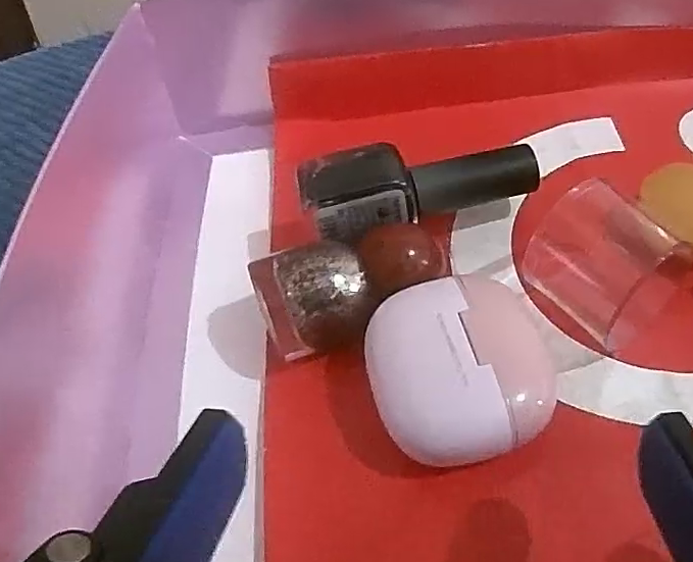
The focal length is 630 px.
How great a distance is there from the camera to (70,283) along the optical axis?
163mm

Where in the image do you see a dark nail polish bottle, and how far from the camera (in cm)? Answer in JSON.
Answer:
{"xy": [413, 186], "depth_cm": 19.2}

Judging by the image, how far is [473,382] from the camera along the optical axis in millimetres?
148

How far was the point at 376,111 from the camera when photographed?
25.1cm

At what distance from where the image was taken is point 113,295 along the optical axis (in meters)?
0.190

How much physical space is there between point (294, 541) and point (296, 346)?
54 millimetres

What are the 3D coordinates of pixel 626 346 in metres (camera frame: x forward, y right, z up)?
(0.174, 0.083, -0.020)

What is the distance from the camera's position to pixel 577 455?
15.5cm

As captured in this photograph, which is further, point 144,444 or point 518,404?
point 144,444

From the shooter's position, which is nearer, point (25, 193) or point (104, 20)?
point (25, 193)

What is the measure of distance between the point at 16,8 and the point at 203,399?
1373 mm

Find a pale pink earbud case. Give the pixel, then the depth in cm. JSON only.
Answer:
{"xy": [459, 374], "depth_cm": 14.9}

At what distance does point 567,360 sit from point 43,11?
1.464m

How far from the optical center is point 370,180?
186 mm

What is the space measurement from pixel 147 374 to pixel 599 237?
141 millimetres

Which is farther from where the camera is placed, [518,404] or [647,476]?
[518,404]

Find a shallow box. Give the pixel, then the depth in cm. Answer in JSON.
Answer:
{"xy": [66, 257], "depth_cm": 16.2}

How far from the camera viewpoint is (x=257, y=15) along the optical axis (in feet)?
0.739

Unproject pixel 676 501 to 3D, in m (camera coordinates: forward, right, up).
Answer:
(0.088, 0.052, -0.037)

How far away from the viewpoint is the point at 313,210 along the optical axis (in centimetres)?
18.7
